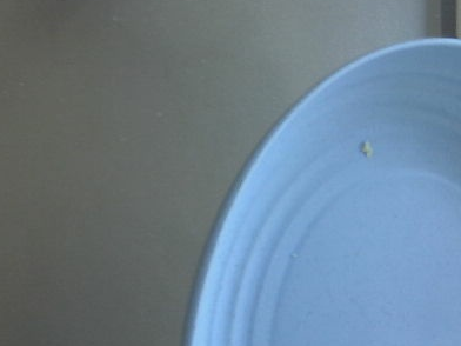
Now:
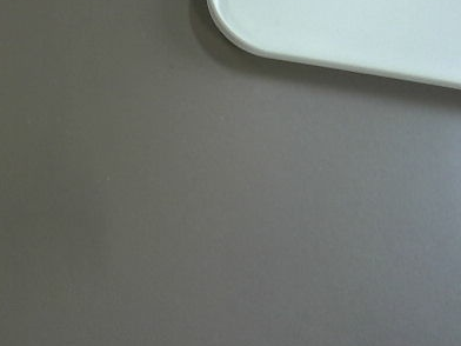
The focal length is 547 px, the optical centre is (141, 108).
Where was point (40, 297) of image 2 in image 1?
hidden
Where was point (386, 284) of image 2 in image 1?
out of view
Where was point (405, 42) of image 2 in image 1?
out of view
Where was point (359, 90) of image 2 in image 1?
out of view
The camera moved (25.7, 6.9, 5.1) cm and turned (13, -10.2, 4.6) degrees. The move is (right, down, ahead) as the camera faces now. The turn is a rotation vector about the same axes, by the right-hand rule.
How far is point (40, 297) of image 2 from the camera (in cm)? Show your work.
Same point in image 1: hidden, so can't triangulate
Depth by eye ≈ 24.1 cm
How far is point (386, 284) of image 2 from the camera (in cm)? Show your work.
Same point in image 1: out of view, so can't triangulate
Depth by eye ≈ 27.6 cm
